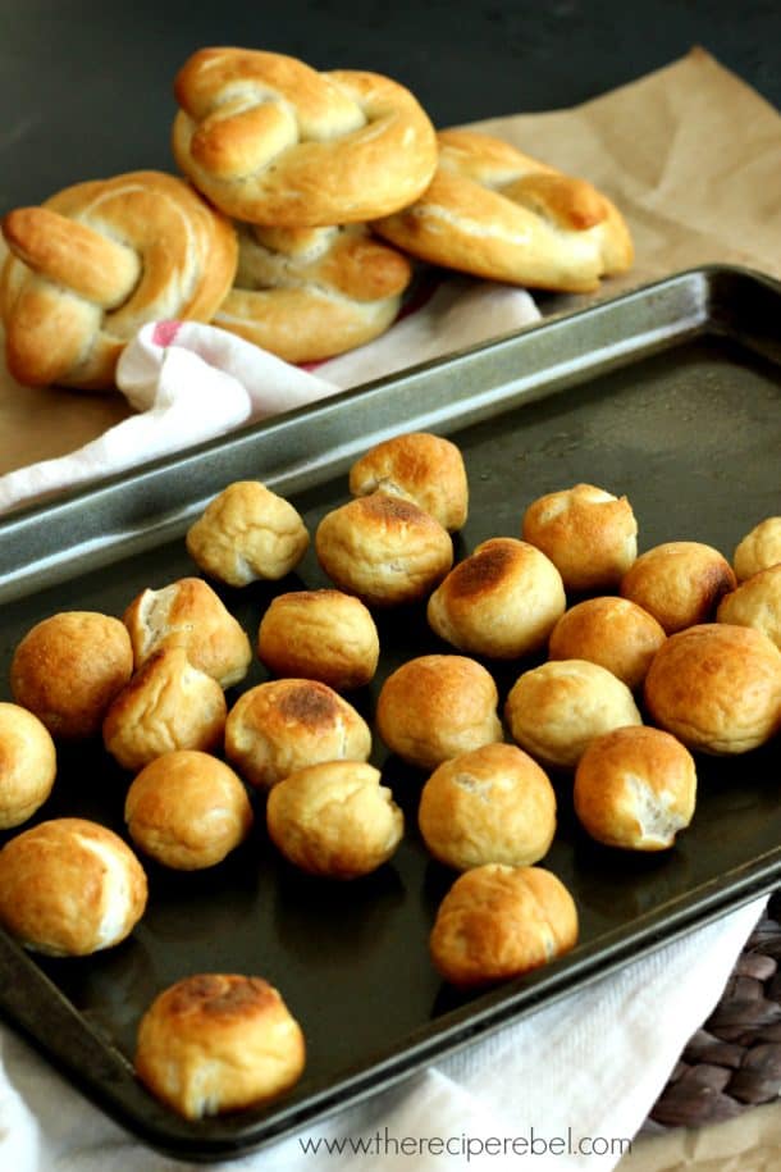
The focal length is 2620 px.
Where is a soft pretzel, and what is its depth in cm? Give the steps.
Pixel: (298, 140)
Edge pixels: (178, 114), (434, 168)
Span in the image = √((434 − 178)² + (168 − 114)²) = 262 px
True span ≈ 10.5 cm
Distance = focal length × true span / span in the image = 2620 × 10.5 / 262 = 105.0 cm
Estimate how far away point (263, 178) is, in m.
1.04
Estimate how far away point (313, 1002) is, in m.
0.78
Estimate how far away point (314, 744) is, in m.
0.82
